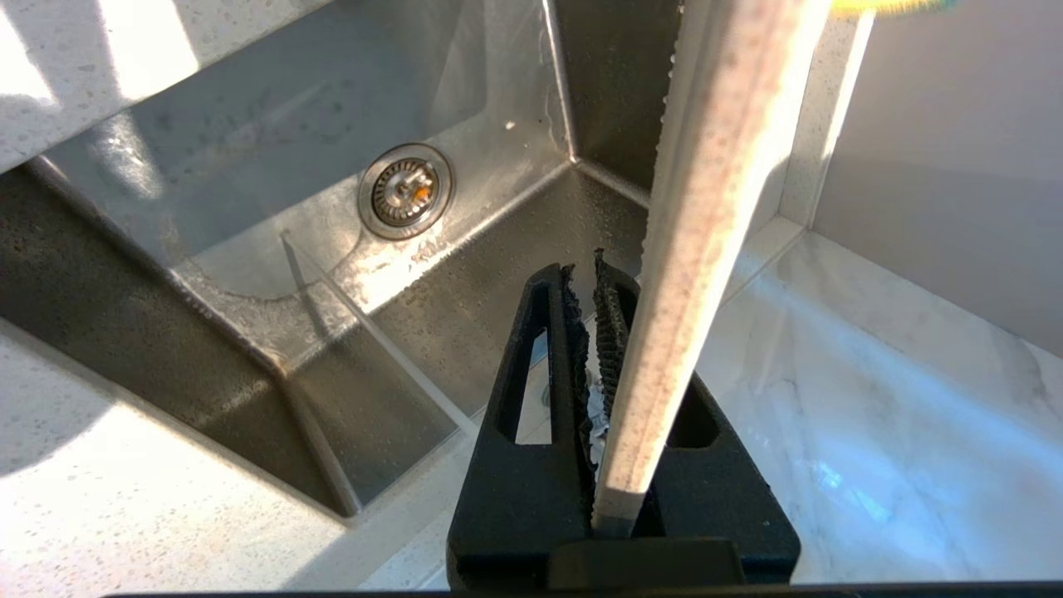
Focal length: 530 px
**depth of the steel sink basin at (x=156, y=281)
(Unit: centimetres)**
47.8 centimetres

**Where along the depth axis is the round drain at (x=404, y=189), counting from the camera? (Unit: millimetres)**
607 millimetres

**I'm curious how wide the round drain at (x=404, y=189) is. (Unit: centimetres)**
11.8 centimetres

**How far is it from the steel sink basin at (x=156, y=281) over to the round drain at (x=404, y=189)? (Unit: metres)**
0.257 metres

